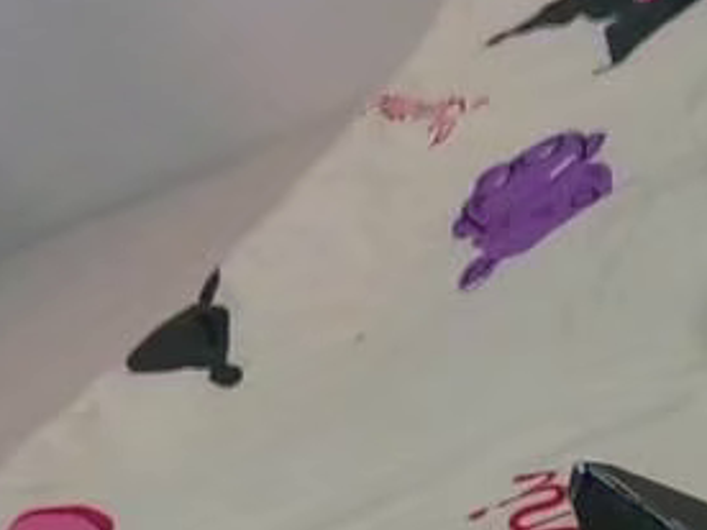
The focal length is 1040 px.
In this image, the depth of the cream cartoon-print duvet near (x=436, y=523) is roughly 384mm.
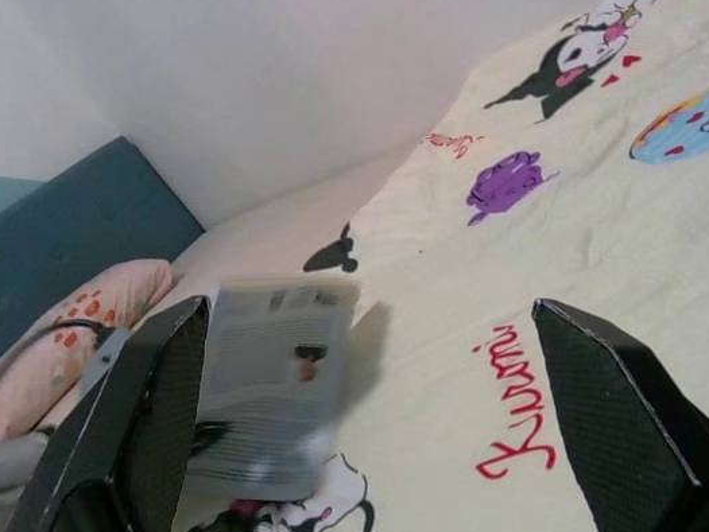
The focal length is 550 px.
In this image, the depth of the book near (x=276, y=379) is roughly 425mm.
